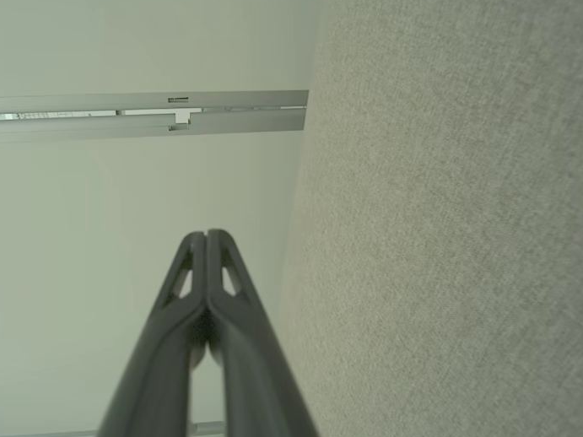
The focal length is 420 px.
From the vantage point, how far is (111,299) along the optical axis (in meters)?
0.87

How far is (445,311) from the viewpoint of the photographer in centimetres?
21.8

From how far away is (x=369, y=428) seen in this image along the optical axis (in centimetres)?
29.4

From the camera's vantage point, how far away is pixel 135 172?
72.7 cm

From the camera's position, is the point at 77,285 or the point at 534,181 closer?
the point at 534,181

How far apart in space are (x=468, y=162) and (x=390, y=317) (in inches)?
4.16

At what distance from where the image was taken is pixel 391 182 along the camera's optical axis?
258mm

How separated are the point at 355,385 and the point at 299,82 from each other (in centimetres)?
55.8

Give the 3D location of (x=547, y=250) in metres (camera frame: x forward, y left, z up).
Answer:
(0.167, -0.087, -0.011)

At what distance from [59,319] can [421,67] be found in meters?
0.91

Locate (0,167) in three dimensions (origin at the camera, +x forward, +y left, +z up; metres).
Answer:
(0.623, 0.494, 0.088)

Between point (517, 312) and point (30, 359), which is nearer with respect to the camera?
point (517, 312)

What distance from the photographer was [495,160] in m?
0.19

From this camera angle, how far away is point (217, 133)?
2.420 feet

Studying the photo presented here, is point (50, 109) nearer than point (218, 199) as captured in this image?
Yes

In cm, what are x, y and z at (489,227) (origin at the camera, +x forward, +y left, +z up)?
(19.0, -7.8, -0.3)

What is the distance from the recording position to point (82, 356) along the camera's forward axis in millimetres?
949

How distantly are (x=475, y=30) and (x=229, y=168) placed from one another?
0.62 metres

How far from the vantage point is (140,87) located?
0.66m

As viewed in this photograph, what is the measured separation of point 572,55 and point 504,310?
95mm

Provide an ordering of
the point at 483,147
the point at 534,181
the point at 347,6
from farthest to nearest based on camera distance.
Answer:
the point at 347,6 > the point at 483,147 > the point at 534,181

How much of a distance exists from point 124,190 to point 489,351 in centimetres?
67.9

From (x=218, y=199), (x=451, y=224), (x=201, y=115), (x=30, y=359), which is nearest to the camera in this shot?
(x=451, y=224)
